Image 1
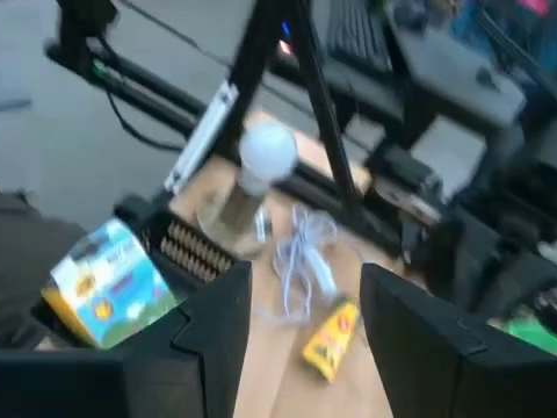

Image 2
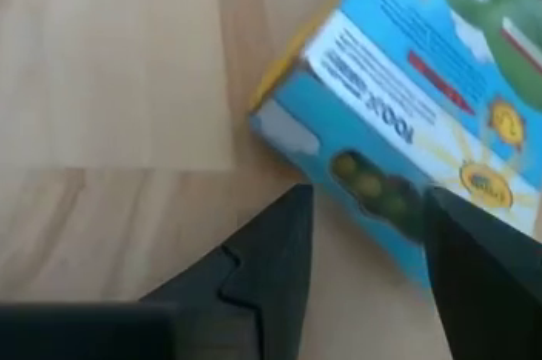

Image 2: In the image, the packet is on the right.
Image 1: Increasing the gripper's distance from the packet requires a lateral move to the right.
